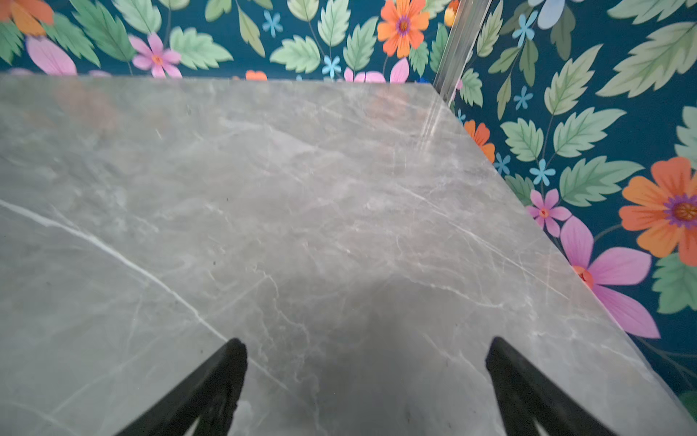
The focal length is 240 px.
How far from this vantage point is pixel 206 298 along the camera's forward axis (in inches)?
6.90

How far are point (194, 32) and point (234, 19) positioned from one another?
6.0 cm

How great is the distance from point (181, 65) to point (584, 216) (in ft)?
1.910

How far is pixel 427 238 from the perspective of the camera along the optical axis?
23.6cm

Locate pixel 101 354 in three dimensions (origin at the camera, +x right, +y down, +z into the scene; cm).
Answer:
(-16.1, 8.2, 14.9)

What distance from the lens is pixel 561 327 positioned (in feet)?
0.657

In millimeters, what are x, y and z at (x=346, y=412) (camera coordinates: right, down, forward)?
(-11, 115, 148)

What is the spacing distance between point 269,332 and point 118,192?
190 millimetres

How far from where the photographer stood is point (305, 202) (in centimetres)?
24.2

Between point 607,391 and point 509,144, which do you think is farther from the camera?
point 509,144

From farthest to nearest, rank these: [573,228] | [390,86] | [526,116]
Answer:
[390,86] > [526,116] > [573,228]

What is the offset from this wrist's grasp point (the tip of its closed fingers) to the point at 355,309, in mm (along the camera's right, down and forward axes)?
(-6, 20, 91)

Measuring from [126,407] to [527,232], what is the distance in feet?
1.109

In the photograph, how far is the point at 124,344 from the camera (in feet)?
0.503

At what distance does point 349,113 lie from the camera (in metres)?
0.350

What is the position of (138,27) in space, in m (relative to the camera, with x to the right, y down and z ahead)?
(-0.307, -0.231, 0.329)

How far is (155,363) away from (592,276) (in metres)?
0.418

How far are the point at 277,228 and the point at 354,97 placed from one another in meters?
0.249

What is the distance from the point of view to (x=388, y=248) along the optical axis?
0.731 feet

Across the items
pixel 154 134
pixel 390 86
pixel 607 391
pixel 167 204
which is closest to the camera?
pixel 607 391

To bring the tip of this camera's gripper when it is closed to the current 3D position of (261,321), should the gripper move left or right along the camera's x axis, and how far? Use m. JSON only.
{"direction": "left", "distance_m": 0.072}

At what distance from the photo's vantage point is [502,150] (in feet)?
1.291

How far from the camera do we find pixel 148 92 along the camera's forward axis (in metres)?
0.313

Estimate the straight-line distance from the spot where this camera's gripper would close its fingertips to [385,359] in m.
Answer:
0.088

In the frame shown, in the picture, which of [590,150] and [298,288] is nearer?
[298,288]

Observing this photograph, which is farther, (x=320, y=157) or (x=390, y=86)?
(x=390, y=86)

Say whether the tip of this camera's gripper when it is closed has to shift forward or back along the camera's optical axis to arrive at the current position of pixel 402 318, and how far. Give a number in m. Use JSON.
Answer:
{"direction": "forward", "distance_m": 0.092}
